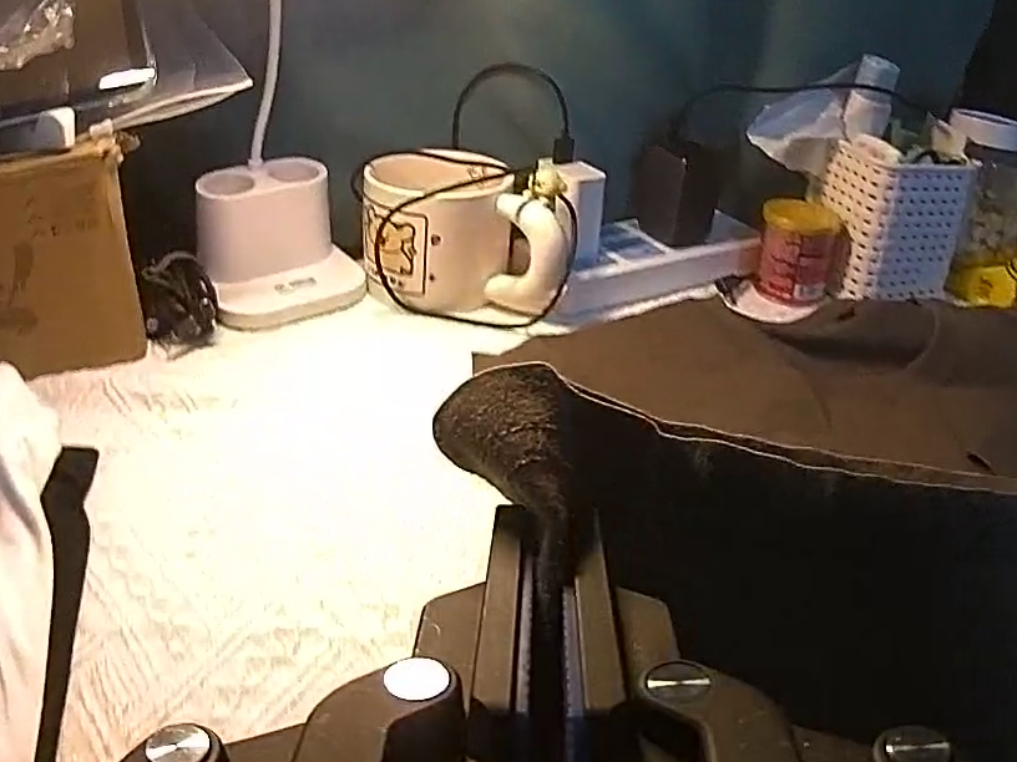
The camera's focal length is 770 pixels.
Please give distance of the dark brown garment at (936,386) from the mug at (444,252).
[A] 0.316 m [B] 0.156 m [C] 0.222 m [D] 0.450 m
[A] 0.316 m

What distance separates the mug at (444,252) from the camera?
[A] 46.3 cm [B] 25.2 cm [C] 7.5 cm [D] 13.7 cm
[A] 46.3 cm

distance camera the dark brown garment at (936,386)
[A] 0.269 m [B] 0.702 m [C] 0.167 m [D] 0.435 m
[D] 0.435 m

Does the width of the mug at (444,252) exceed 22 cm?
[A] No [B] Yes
[A] No

